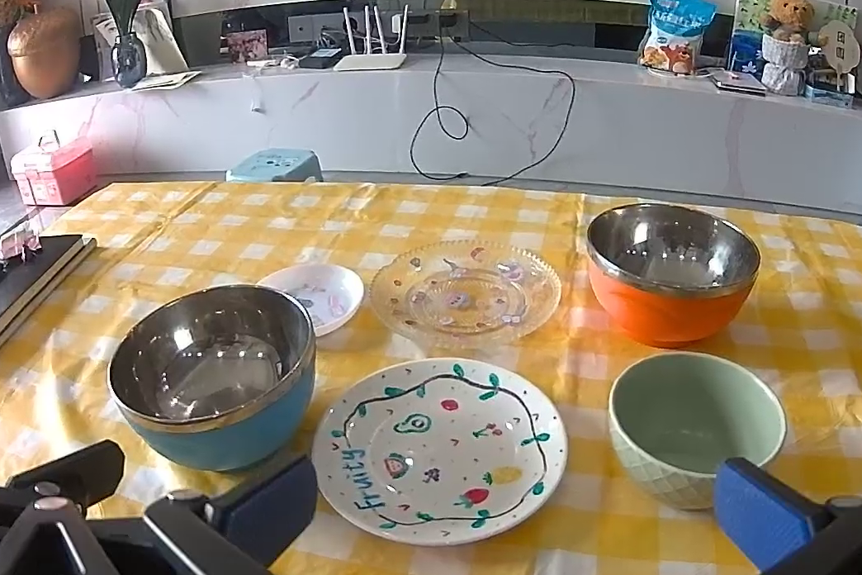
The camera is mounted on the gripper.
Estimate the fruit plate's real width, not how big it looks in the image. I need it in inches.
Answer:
5.7
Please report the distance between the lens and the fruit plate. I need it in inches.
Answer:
13.8
